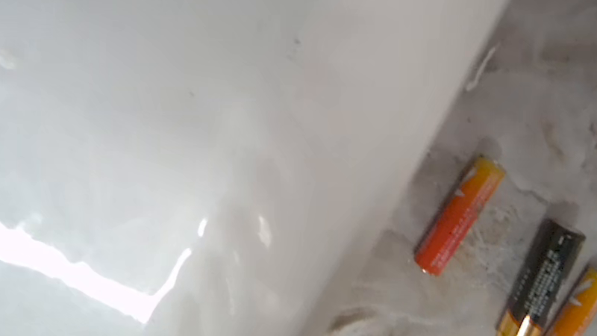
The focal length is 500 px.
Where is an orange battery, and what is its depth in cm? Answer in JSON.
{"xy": [479, 181], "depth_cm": 17.1}
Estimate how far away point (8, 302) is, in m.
0.15
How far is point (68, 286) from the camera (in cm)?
15.3
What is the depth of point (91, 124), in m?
0.14
